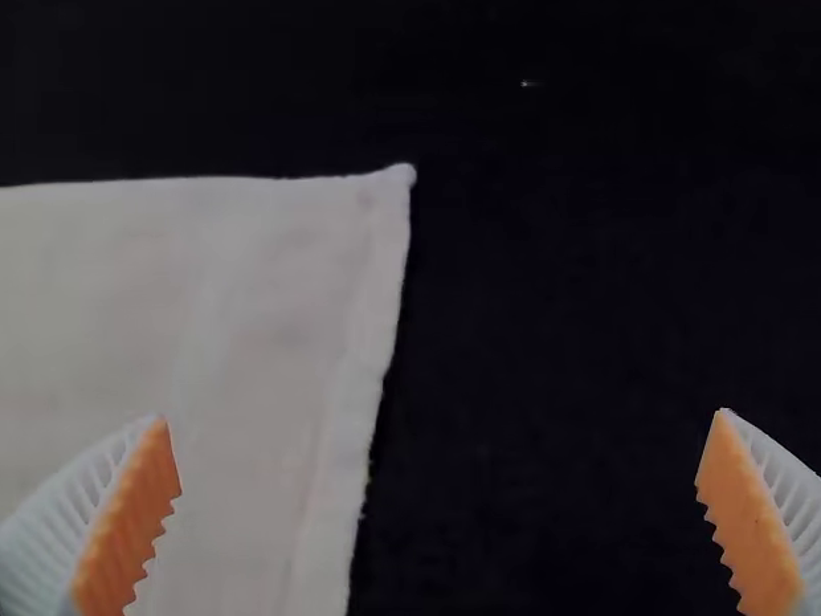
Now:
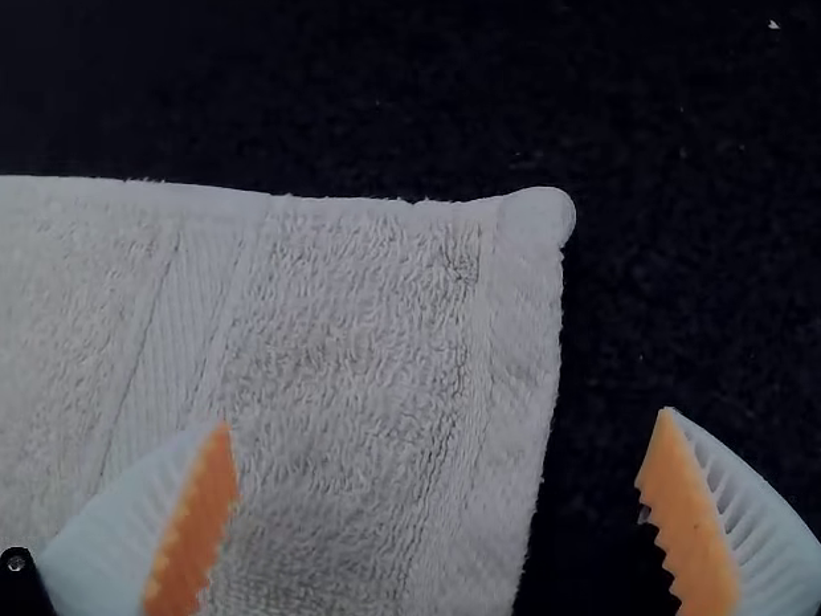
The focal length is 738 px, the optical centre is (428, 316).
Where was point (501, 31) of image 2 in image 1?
[385, 103]
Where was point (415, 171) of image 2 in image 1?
[344, 168]
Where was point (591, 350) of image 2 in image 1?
[426, 232]
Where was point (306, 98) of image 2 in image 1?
[288, 139]
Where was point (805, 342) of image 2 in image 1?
[530, 221]
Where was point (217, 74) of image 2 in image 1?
[237, 129]
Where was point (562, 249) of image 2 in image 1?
[412, 192]
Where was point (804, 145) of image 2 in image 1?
[536, 140]
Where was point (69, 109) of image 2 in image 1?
[141, 147]
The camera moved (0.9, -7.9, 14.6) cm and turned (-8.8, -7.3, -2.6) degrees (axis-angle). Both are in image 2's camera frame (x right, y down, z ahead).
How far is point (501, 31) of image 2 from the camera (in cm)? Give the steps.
Same point in image 1: (385, 103)
Lens distortion: too large to triangulate
Estimated depth ≈ 15.2 cm
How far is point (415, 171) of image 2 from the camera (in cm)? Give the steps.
Same point in image 1: (344, 168)
Lens distortion: small
Corrected for the turn = (344, 168) rotated by (8.8, 7.3, 2.6) degrees = (447, 45)
Parallax in y = 45 - 171 = -126 px
Pixels from centre = 45 - 316 = -271 px
Depth = (focal length · move down - pixels from centre · move ahead) / parallax = (738 · (-7.9) - (-271) · 14.6) / (-126) = (-5830.2 - (-3956.6)) / (-126) = -1873.6 / (-126) = 14.9 cm
